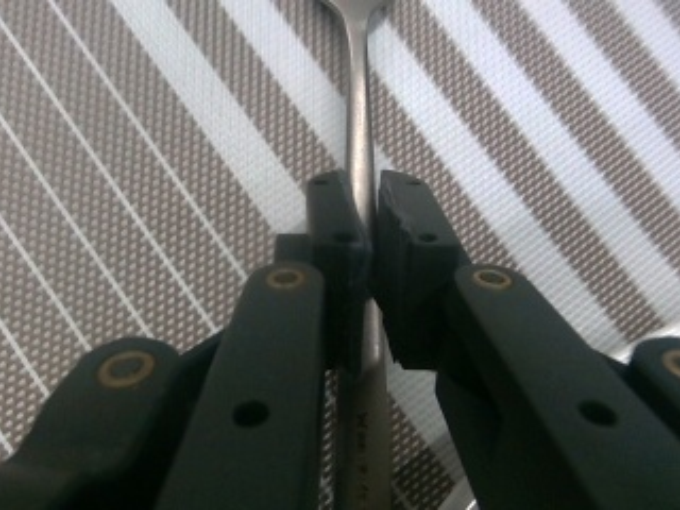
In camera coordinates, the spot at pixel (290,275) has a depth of 0.079 meters.
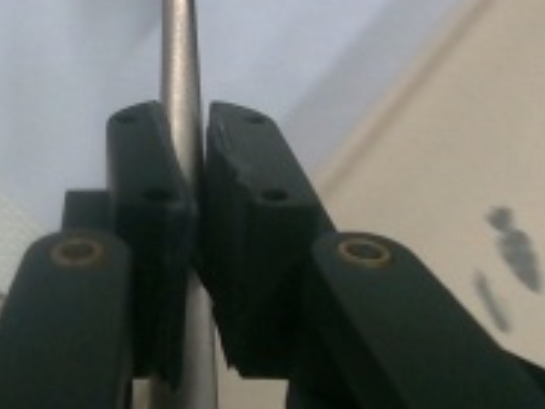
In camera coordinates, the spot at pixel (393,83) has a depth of 0.159 meters.
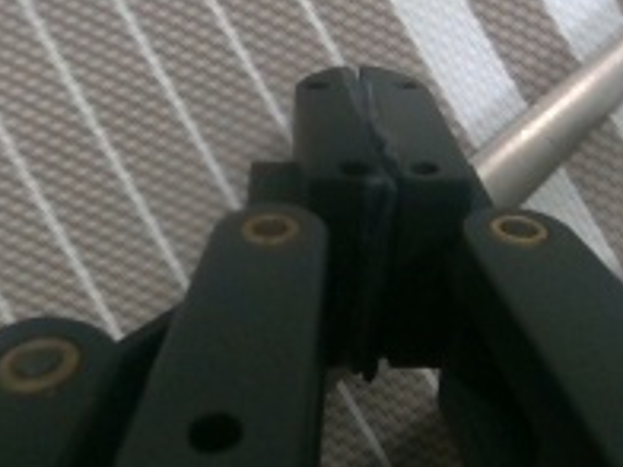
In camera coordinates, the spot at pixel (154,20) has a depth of 0.104 meters.
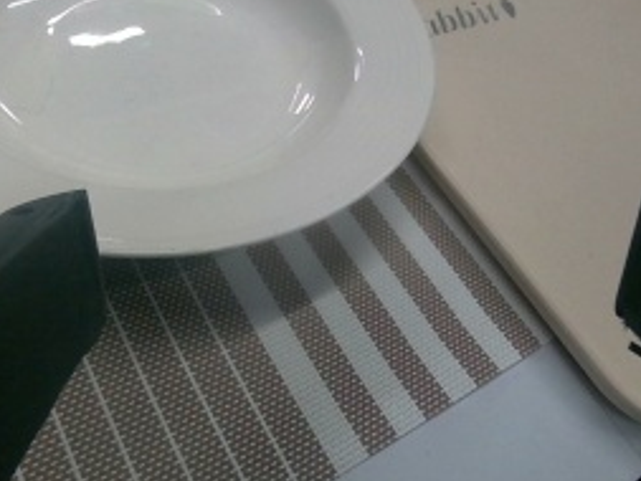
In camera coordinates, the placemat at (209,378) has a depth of 0.168 meters.
